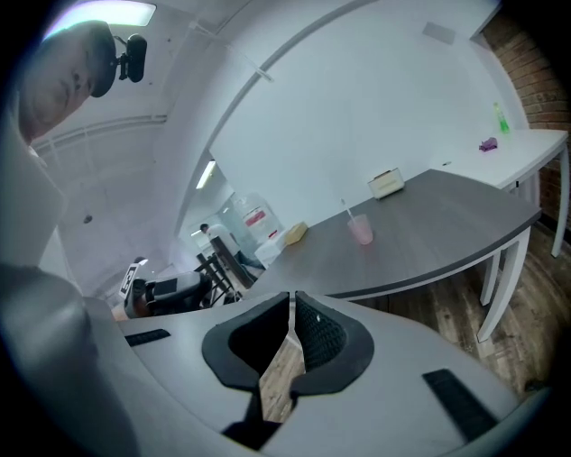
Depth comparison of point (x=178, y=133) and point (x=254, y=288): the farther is point (x=178, y=133).
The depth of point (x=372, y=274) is 0.32 m.
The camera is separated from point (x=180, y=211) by 2.21 m.
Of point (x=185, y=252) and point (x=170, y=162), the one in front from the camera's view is point (x=170, y=162).
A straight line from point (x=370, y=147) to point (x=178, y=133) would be 2.27 m long.
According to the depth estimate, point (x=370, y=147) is 0.70 m from the camera.
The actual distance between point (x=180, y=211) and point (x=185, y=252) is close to 2.13 m.
